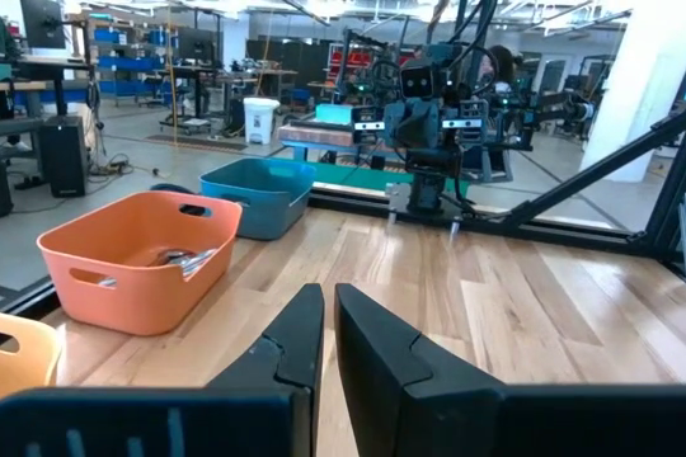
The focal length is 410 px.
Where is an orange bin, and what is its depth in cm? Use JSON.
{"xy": [132, 297], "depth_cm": 35.4}
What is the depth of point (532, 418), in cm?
3.5
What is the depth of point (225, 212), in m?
0.517
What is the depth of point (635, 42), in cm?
404.0
